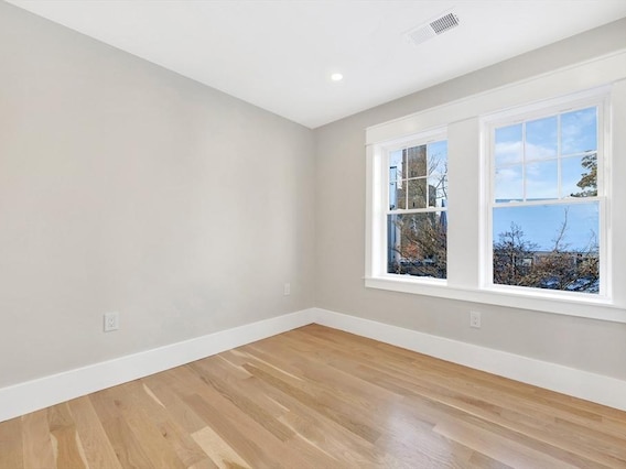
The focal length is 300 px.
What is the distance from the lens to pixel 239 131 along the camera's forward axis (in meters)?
3.11

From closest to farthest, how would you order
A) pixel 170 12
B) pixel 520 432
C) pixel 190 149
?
pixel 520 432
pixel 170 12
pixel 190 149

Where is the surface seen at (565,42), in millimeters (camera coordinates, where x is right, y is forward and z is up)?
(1817, 2081, 1379)

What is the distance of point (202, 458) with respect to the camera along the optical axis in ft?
4.97

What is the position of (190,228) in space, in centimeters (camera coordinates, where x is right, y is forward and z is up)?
(-109, 274, 5)

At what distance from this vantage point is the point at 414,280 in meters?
3.06

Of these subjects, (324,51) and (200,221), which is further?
(200,221)

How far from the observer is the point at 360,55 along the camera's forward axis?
2.35 m

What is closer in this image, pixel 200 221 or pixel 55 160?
pixel 55 160

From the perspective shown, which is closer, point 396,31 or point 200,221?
point 396,31

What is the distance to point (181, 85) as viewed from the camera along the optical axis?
2678mm

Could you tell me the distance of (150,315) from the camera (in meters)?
2.50

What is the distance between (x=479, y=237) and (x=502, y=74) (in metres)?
1.33

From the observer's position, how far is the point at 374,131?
10.7 ft

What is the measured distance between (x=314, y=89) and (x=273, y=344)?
2571mm

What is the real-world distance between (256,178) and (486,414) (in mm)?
2810

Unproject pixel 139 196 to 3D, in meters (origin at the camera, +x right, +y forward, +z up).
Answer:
(-1.37, 2.44, 0.30)

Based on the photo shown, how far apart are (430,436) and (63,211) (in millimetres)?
2689

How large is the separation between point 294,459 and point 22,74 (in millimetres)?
2773

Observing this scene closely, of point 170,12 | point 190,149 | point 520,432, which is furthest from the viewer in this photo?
point 190,149

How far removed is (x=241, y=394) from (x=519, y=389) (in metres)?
1.99

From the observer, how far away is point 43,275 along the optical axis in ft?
6.62

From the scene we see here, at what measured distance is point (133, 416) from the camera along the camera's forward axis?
188 cm
